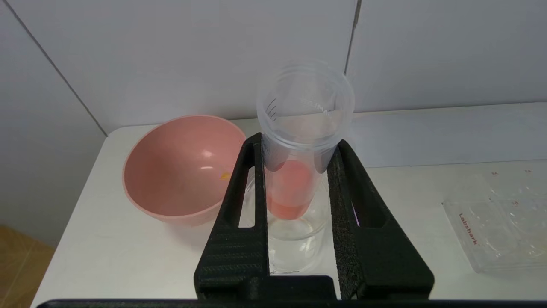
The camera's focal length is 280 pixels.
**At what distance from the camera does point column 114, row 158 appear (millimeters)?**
around 426 millimeters

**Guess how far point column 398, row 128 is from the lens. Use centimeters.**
around 43.1 centimeters

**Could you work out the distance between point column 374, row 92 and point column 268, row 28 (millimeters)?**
around 202 millimeters

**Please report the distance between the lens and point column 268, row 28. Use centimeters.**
around 34.8 centimeters

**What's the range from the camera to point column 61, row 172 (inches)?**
around 22.0 inches

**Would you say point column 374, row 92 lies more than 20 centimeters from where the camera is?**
yes

